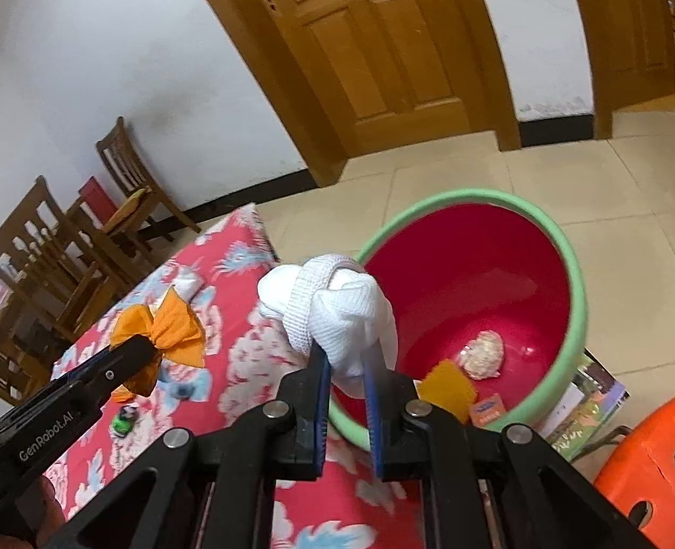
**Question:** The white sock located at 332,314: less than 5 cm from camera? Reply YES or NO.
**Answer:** NO

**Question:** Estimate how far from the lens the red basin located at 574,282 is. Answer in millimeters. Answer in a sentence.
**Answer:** The z-distance from the camera to the red basin located at 574,282 is 185 mm.

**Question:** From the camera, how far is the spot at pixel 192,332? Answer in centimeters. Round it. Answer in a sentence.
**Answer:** The z-distance from the camera to the spot at pixel 192,332 is 18 cm.

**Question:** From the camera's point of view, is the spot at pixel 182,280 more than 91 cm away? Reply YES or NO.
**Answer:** NO

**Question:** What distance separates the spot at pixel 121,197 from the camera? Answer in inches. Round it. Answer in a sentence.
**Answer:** The z-distance from the camera to the spot at pixel 121,197 is 78 in.

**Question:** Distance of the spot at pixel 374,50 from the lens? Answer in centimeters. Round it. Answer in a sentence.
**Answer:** In this image, the depth of the spot at pixel 374,50 is roughly 117 cm.

